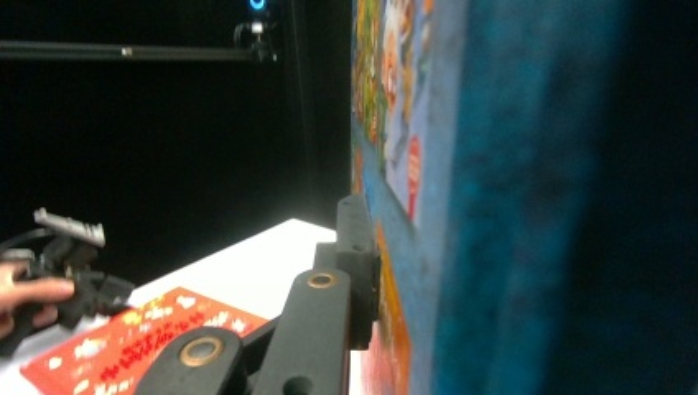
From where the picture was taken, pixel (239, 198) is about 4.8 feet away.
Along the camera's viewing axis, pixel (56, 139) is 3.1 feet out.
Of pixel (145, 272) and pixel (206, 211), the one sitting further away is pixel (206, 211).
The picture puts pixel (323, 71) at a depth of 5.1 feet.
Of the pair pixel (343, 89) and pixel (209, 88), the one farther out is pixel (343, 89).
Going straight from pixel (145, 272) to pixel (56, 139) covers 1.5 feet.
